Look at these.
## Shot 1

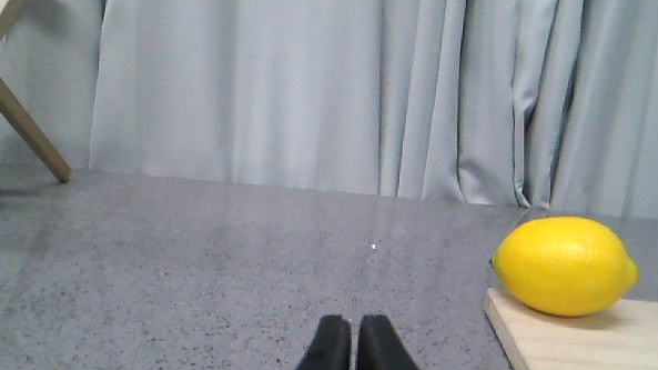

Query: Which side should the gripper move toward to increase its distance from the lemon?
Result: left
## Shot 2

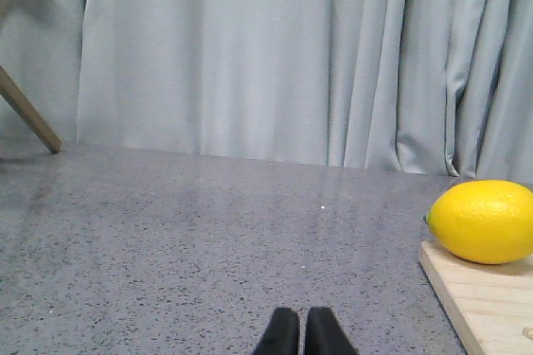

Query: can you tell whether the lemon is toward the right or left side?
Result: right
